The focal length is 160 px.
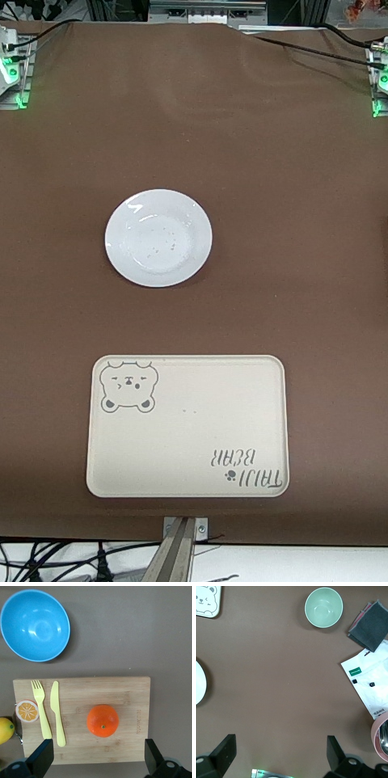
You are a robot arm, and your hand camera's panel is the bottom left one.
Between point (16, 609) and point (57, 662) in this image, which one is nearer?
point (16, 609)

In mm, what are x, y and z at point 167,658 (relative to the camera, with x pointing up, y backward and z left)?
(57, -369, -177)

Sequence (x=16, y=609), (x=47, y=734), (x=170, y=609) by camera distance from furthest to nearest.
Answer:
1. (x=47, y=734)
2. (x=170, y=609)
3. (x=16, y=609)

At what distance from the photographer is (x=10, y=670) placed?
39.1 centimetres

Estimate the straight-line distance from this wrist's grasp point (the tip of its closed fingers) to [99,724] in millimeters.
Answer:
176

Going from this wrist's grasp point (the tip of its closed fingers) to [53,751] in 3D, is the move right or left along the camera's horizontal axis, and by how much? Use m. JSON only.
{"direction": "left", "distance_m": 0.045}

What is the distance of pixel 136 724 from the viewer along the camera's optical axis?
1.292ft

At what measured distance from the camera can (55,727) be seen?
15.94 inches

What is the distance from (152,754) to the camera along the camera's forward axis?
0.382ft

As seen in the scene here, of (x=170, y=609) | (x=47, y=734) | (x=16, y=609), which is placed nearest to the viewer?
(x=16, y=609)

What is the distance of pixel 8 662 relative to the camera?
38.8 cm

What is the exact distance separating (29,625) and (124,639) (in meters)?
0.215

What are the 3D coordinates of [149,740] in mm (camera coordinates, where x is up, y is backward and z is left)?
(-54, -137, -48)

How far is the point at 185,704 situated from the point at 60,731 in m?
0.337

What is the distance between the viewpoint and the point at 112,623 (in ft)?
1.176

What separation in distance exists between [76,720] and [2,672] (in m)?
0.214

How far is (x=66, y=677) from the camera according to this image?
389mm

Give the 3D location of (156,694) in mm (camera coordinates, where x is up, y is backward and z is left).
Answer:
(-32, -388, -157)

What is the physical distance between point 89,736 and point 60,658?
0.213 meters

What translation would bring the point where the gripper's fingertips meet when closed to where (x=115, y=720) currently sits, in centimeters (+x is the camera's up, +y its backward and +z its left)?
(-2.3, -18.1, -4.1)

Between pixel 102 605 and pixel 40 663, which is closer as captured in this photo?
pixel 102 605

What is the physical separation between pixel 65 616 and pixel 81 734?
28.3cm

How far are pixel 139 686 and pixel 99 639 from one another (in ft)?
0.496

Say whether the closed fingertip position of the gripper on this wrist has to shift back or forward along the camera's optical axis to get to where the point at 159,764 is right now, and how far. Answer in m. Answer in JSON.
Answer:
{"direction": "back", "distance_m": 0.057}

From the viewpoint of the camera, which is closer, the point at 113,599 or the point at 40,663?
the point at 113,599

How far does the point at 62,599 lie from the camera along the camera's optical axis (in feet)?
1.159

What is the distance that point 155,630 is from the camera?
0.357 meters
